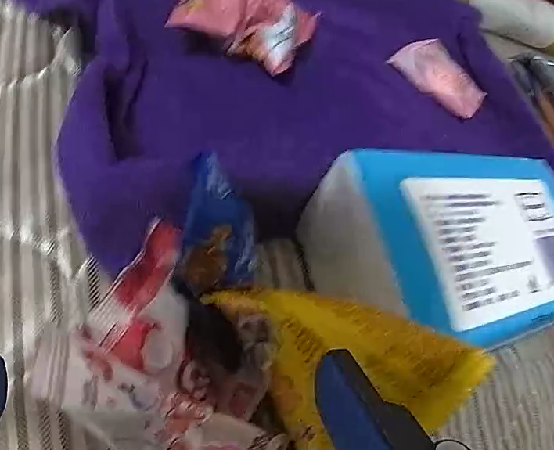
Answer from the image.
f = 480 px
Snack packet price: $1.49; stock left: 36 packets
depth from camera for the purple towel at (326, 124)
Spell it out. Eleven inches.
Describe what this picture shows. Several crumpled colourful wrappers and a blue-and-white box lie on and around a purple cloth, on top of a striped cream fabric.
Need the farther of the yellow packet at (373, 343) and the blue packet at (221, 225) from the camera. The blue packet.
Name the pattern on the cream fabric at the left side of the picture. Stripes
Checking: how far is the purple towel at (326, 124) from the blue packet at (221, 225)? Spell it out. Five inches.
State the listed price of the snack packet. $1.49
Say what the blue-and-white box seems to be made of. Cardboard
